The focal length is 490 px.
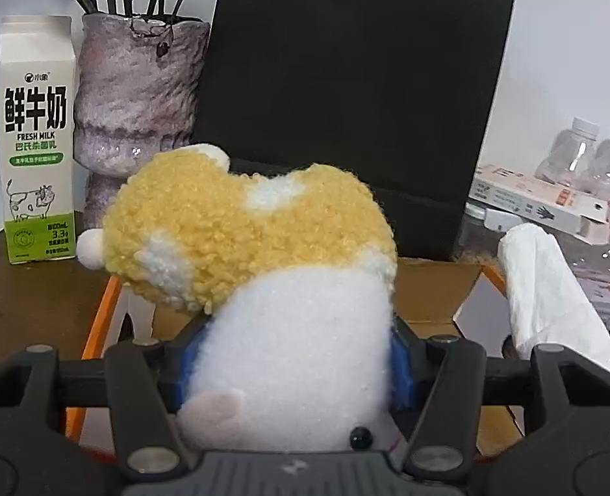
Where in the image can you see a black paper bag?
(351, 78)

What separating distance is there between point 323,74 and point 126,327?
253mm

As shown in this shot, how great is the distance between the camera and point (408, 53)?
370mm

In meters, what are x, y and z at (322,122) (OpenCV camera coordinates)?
(0.015, -0.106, 0.402)

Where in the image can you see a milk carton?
[37, 143]

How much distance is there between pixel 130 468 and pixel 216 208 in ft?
0.30

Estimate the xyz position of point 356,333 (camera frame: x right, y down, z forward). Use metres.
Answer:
(0.012, 0.021, 0.115)

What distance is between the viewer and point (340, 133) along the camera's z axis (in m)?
0.40

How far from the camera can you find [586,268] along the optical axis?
499 mm

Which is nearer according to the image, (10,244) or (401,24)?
(401,24)

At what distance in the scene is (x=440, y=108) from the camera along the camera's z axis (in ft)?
1.26

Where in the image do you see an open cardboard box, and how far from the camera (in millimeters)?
(435, 292), 447 millimeters

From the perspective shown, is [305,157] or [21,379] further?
[305,157]

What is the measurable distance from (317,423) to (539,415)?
44 millimetres

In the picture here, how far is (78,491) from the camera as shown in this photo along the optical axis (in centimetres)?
5.2

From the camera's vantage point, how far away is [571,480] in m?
0.05

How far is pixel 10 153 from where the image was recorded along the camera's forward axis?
1.200 feet

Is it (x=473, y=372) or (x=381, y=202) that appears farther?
(x=381, y=202)

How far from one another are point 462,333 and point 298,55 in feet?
0.98

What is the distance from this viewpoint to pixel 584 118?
1.598 ft
